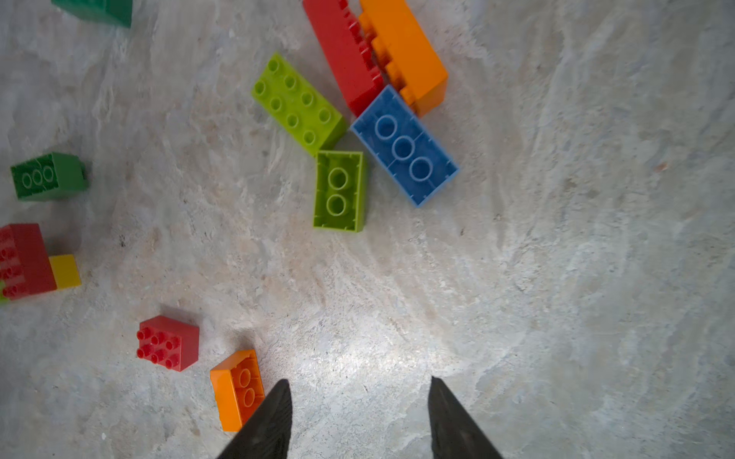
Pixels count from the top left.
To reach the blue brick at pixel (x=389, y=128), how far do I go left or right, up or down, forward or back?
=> 1.9 centimeters to the right / 7.6 centimeters up / 11.1 centimeters forward.
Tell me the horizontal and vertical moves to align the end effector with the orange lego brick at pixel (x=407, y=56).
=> 2.6 centimeters to the right / 11.0 centimeters up.
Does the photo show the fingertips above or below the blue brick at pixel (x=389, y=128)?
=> Below.
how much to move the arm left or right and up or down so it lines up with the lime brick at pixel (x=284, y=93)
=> 5.1 centimeters to the left / 9.5 centimeters up.
